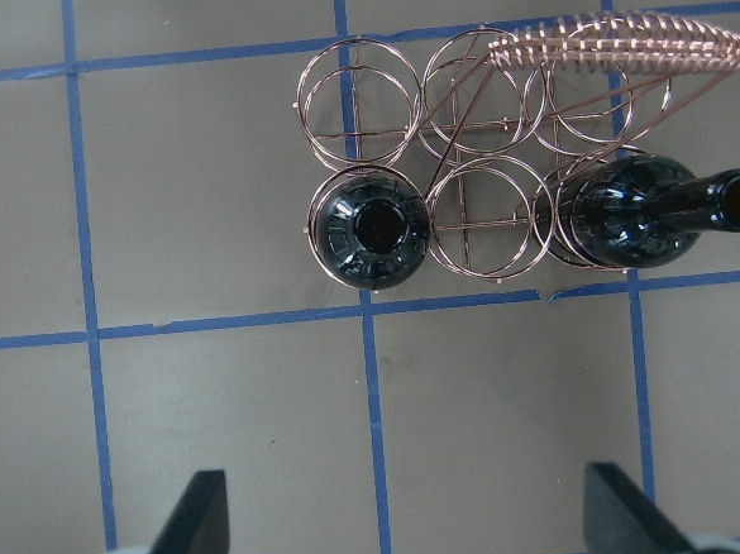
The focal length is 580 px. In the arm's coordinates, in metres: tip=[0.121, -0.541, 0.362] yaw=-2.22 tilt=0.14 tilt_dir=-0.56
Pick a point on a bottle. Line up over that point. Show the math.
Bottle: at (635, 211)
Where the gripper would land: (379, 348)
Gap right in the image ≈ 0.149 m
Gap up in the image ≈ 0.095 m
Image right, in the arm's axes = (cos(yaw), sin(yaw)) = (cos(-2.22), sin(-2.22)) = (-0.605, -0.797)
Image up, in the arm's axes = (-sin(yaw), cos(yaw)) = (0.797, -0.605)
Move = gap right * image right + gap up * image up = 0.149 * (-0.605, -0.797) + 0.095 * (0.797, -0.605) = (-0.014, -0.176) m
Target = tip + move = (0.121, -0.541) + (-0.014, -0.176) = (0.107, -0.717) m
Length of the move = sqrt((-0.014)^2 + (-0.176)^2) = 0.177 m
Already lined up (within 0.02 m)? 0.177 >= 0.02, so no
